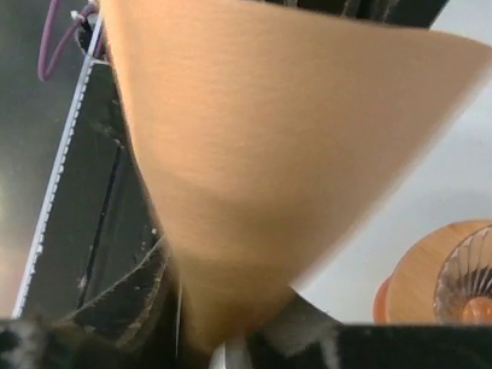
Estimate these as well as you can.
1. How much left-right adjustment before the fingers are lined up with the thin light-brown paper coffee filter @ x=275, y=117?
Right: 13 mm.
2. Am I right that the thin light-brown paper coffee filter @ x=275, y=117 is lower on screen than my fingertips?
No.
